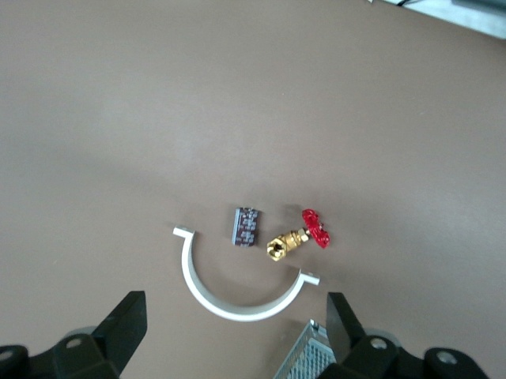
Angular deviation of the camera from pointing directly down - 6 degrees
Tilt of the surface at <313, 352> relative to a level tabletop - 1 degree
